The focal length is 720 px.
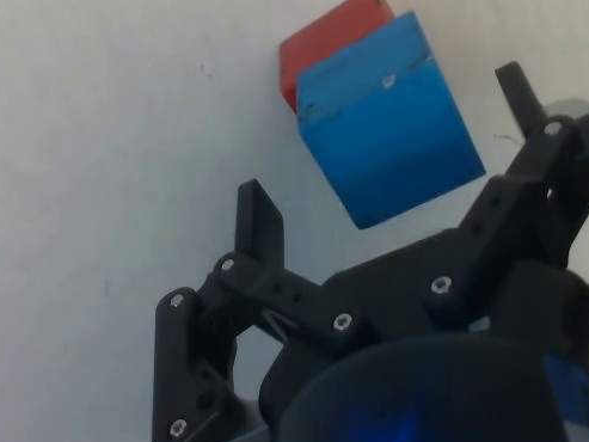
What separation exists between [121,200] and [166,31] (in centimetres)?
9.5

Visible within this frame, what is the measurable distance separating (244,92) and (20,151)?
0.115m

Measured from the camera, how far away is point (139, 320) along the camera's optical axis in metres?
0.425

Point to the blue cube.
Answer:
[387,116]

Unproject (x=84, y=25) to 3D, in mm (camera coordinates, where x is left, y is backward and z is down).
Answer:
(92, -324, -86)

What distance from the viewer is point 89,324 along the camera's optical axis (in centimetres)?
42.7

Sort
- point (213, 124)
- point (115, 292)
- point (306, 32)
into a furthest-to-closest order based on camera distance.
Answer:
1. point (115, 292)
2. point (213, 124)
3. point (306, 32)

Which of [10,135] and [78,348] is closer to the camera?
[10,135]

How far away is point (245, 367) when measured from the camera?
0.448 metres

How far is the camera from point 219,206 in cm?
37.9

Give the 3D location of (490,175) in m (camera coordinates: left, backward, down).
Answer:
(-0.100, -0.372, -0.023)

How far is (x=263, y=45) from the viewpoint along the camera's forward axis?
1.079 ft

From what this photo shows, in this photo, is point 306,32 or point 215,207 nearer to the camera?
point 306,32

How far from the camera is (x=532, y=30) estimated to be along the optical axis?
0.327 metres

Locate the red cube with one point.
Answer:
[333, 38]

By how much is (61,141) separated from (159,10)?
85 mm

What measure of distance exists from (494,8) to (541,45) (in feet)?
0.097

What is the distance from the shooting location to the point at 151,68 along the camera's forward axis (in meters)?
0.335

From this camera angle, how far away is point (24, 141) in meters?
0.357
